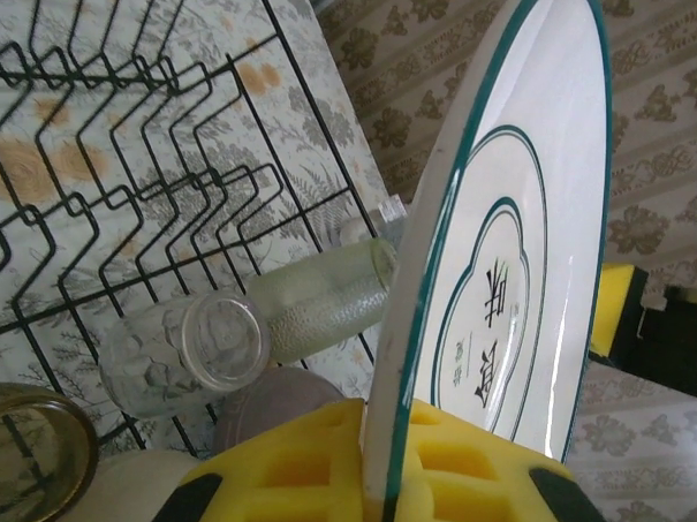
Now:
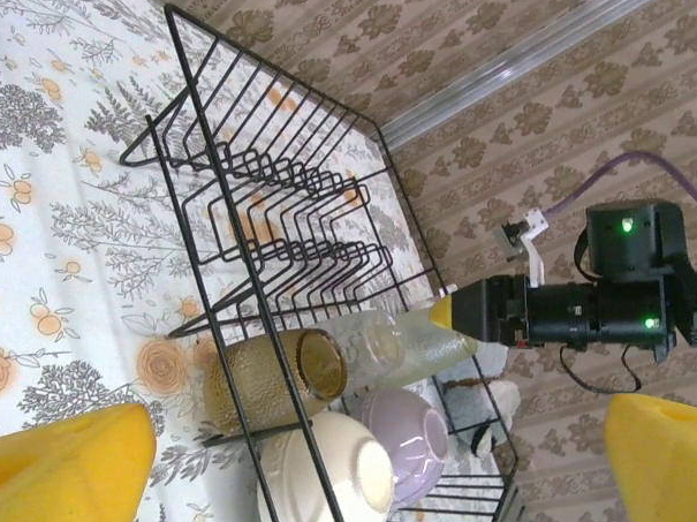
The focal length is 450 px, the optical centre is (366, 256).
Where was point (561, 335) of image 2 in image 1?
moved
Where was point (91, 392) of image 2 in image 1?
out of view
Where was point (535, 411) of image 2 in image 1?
hidden
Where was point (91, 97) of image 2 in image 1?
out of view
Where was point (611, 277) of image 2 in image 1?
moved
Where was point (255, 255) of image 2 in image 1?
[46, 206]
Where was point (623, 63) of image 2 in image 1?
out of view
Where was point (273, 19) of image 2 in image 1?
out of view
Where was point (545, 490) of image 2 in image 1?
hidden
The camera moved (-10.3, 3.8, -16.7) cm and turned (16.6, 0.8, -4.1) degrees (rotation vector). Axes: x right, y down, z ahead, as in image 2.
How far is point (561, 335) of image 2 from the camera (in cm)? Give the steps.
Same point in image 1: it moved, so can't triangulate
Depth by eye ≈ 39.7 cm
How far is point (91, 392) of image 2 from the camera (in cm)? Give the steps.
Same point in image 1: out of view, so can't triangulate
Depth by eye ≈ 26.8 cm
